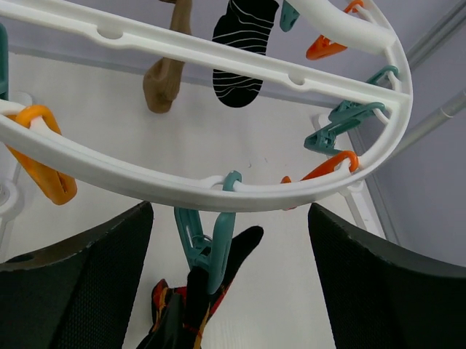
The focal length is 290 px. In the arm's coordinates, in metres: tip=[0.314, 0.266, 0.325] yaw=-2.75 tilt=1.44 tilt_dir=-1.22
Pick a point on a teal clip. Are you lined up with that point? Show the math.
Teal clip: pixel (202, 252)
Going straight down, the gripper lands at: (165, 298)
Offset right in the picture ~ -0.010 m, after correcting for the viewing angle (in raw pixels, the point is right of the landing spot)
Offset up in the picture ~ -0.022 m, after correcting for the viewing angle (in raw pixels, the point is above the landing spot)
Picture right, in the arm's axes = (cos(yaw), sin(yaw)) = (cos(-2.75), sin(-2.75)) = (-0.924, -0.382)
Picture up, in the arm's axes = (-sin(yaw), cos(yaw)) = (0.382, -0.924)
Move = offset right * picture right + offset up * picture up = -0.010 * (-0.924, -0.382) + (-0.022) * (0.382, -0.924) = (0.001, 0.024) m
Target = tip + move = (0.314, 0.266) + (0.001, 0.024) = (0.315, 0.290) m
Distance to move = sqrt(0.001**2 + 0.024**2) = 0.024 m
Lined up (within 0.02 m)? 0.024 >= 0.02, so no
